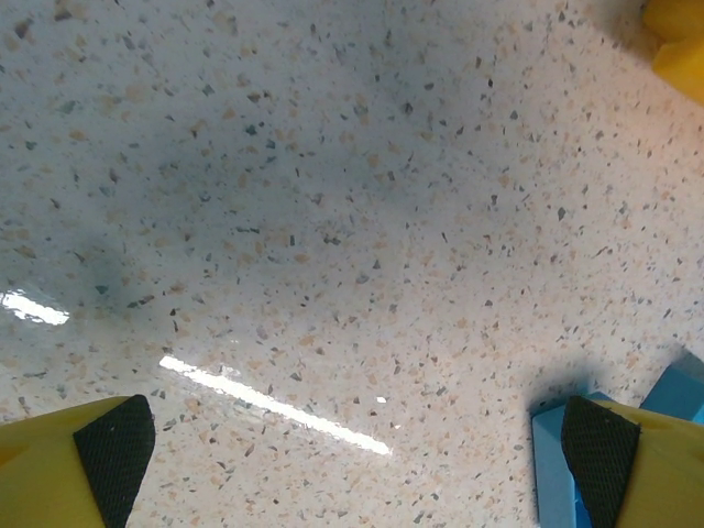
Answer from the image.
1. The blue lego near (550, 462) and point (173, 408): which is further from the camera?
the blue lego near (550, 462)
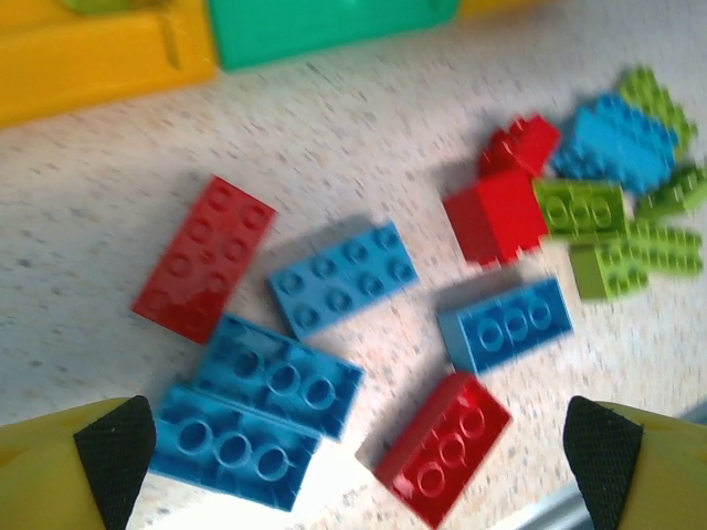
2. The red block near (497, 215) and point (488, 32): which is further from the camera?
point (488, 32)
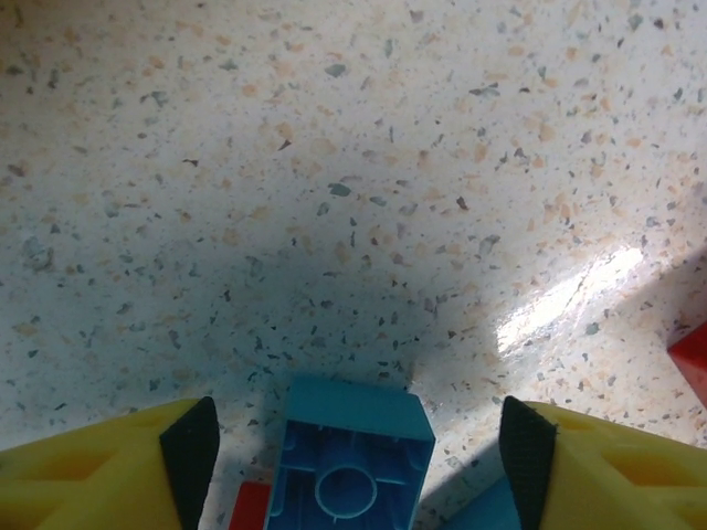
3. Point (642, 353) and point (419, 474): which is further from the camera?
point (642, 353)
